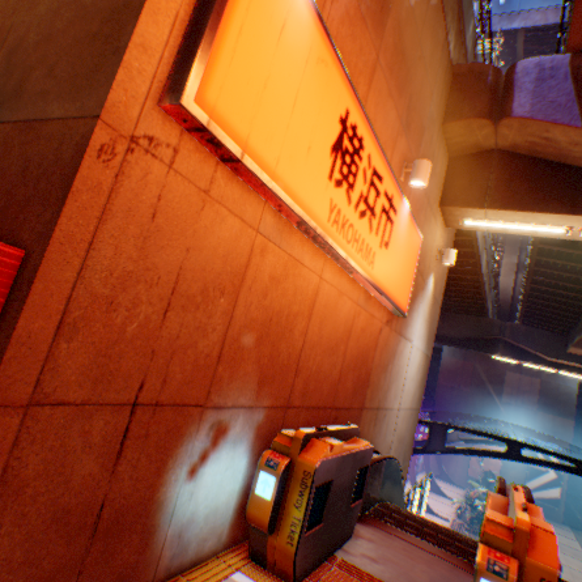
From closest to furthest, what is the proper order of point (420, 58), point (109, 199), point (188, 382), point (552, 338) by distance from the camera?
point (109, 199) < point (188, 382) < point (420, 58) < point (552, 338)

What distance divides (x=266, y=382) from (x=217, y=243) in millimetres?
1673

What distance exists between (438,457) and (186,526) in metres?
46.6

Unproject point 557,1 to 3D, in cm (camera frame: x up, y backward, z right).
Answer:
(1746, -2467, 1600)

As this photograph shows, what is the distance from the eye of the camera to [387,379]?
28.3 feet

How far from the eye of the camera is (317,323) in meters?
5.05

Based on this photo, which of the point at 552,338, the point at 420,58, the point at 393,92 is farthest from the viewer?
the point at 552,338

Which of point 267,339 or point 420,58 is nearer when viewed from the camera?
point 267,339

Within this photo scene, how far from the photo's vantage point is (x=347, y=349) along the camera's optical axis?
6168mm

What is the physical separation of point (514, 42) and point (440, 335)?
2424 cm

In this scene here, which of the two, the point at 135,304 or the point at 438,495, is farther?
the point at 438,495

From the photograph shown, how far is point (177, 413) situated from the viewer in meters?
3.09

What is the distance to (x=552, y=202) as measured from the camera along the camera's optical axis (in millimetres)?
9315

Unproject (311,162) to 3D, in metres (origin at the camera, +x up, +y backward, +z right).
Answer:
(1.20, -3.80, 0.19)

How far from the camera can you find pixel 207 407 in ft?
11.2

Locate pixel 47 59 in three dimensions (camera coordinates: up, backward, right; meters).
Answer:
(1.50, -2.49, -1.58)

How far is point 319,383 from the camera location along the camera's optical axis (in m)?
5.46

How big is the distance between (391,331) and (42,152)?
278 inches

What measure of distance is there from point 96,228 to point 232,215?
1.22 meters

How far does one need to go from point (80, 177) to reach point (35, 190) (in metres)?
0.33

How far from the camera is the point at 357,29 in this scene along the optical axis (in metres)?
4.61

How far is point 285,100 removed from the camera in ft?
10.6

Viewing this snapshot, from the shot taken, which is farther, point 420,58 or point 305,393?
point 420,58
